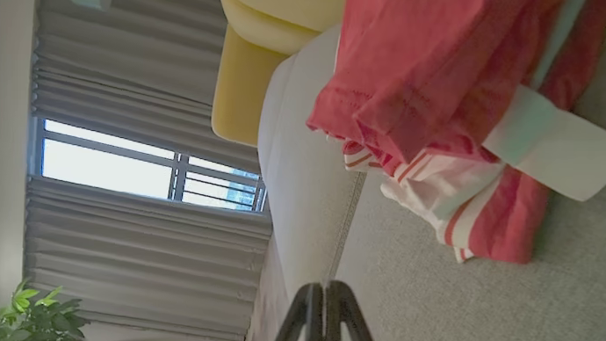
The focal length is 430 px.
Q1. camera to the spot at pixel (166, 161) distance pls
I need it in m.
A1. 3.945 metres.

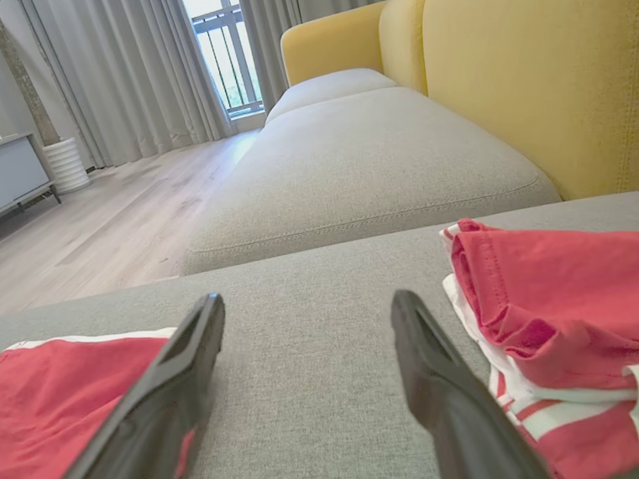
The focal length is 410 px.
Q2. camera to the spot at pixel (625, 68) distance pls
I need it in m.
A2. 0.469 metres.

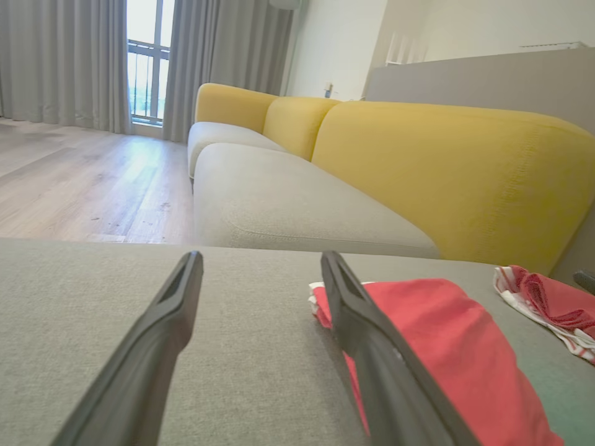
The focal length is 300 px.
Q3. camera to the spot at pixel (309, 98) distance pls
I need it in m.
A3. 2.024 metres.

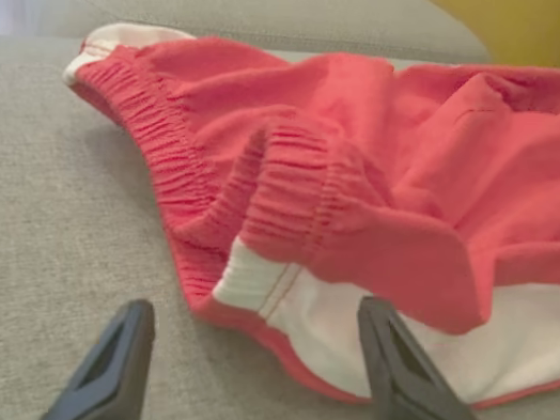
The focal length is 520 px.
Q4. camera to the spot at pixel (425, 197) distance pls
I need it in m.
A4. 0.189 metres.

